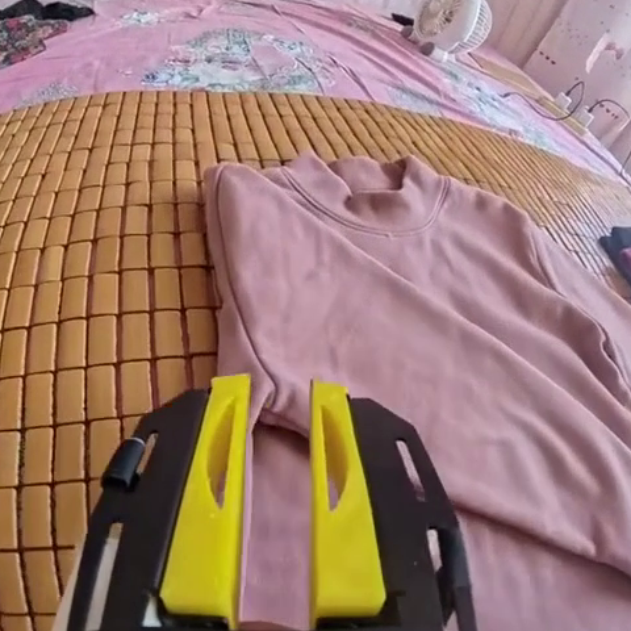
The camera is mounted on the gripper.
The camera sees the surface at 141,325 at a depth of 27.1 cm.
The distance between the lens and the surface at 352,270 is 33.9 cm.
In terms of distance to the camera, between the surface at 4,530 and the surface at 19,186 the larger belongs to the surface at 19,186.
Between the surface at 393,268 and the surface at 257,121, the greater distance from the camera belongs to the surface at 257,121.
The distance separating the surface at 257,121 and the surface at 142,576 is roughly 55.3 cm.
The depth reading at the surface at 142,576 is 5.2 cm.
